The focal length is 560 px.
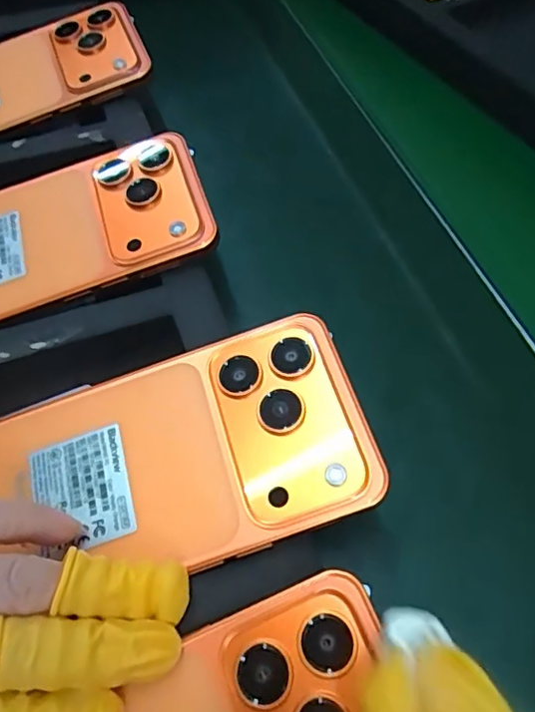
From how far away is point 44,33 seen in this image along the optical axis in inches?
12.55

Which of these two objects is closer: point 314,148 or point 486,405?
point 486,405

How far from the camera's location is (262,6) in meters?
0.408

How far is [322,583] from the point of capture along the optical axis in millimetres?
179

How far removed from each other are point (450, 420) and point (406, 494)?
0.042 m

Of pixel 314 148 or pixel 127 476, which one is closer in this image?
pixel 127 476

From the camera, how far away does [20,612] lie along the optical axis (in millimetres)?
160

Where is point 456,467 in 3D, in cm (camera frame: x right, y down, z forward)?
(8.1, 4.7, 24.5)

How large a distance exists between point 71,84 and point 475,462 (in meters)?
0.283

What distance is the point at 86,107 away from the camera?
0.297 meters

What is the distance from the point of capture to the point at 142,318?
0.239 m

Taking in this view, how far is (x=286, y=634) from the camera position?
17.3 cm

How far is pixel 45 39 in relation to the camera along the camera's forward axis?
0.318 meters

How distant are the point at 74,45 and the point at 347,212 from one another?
18.6 centimetres

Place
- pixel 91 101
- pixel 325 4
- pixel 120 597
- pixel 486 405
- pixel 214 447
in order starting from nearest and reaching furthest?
1. pixel 120 597
2. pixel 214 447
3. pixel 486 405
4. pixel 91 101
5. pixel 325 4

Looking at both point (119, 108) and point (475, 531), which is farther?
point (119, 108)

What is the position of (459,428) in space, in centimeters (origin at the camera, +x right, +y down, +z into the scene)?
(8.6, 3.1, 25.3)

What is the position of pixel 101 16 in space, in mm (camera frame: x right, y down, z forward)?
(-98, -202, 318)

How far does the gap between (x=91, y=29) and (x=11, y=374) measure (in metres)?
0.219

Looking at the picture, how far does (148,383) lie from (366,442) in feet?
0.280

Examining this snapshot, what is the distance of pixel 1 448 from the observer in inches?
8.59

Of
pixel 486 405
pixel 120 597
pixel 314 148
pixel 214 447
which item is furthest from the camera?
pixel 314 148

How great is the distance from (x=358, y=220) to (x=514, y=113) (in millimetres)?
143
